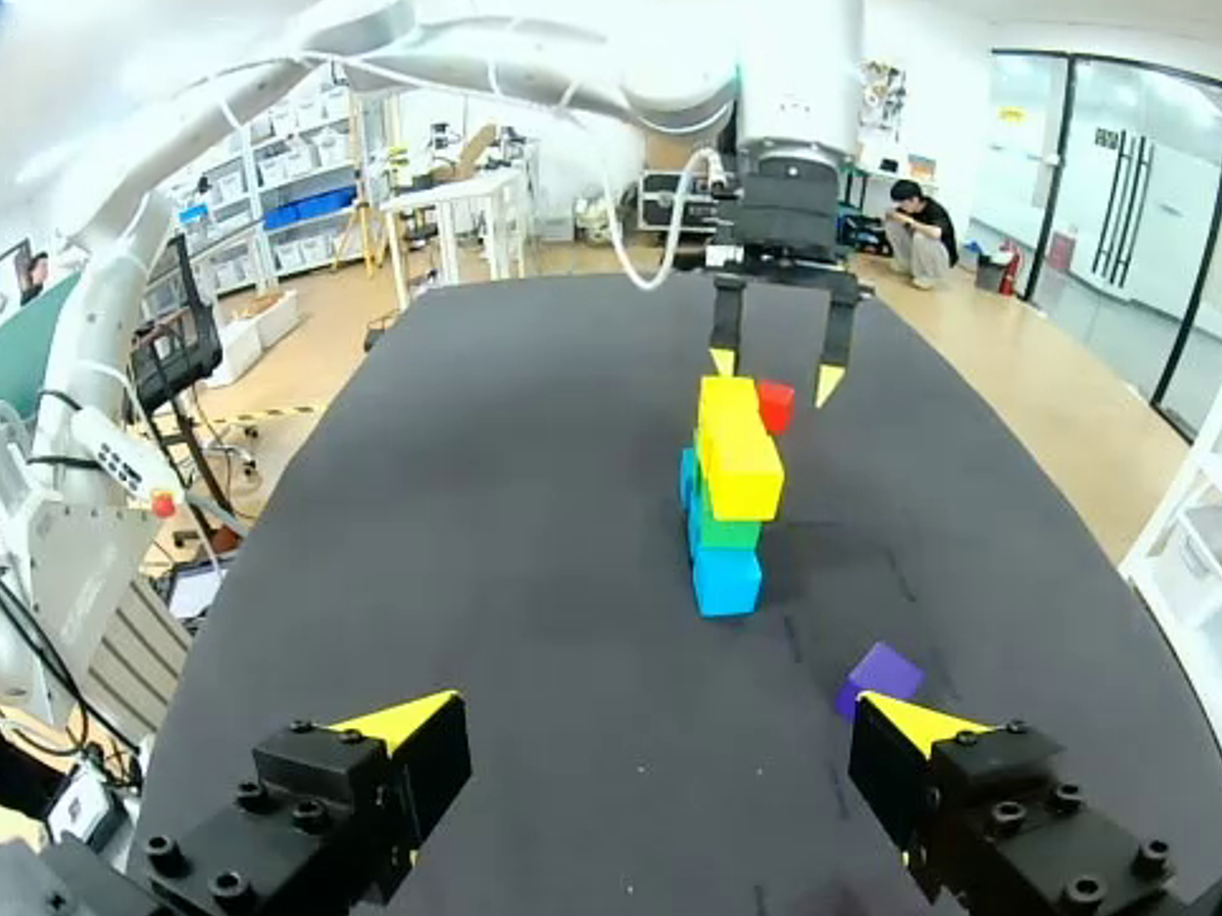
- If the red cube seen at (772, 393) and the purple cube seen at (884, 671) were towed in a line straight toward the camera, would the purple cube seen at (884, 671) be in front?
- Yes
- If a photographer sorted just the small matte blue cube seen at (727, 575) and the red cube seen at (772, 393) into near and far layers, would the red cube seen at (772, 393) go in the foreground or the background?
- The background
